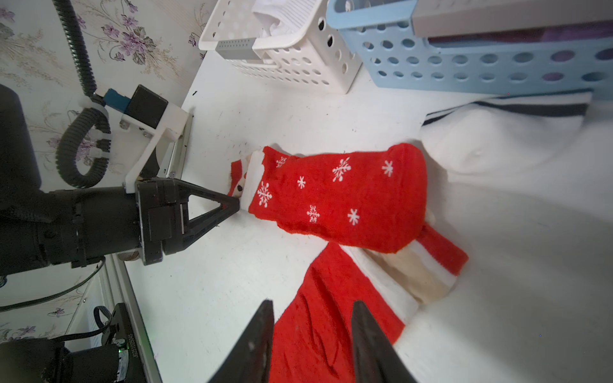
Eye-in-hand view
Leave the leftmost of the two items and take the other. Which one gets taken, the white sock at 497,139 or the plain red sock at 318,318?
Answer: the white sock
Adding atmospheric haze in post, where far objects fade toward gray, which of the plain red sock at 318,318 or the white sock at 497,139 would fade more toward gray?
Answer: the plain red sock
A caption banner slides in from one edge of the photo. From which edge, bottom or top, must it come to cover the plain red sock at 318,318 before the white sock at 497,139?
Answer: bottom
Is it accurate to tell a viewer of this photo that the white sock at 497,139 sits on the left side of the plain red sock at 318,318?
Answer: no
To crop the white sock at 497,139 out of the photo while keeping the plain red sock at 318,318, which edge should you trim from: bottom or top?
Answer: top
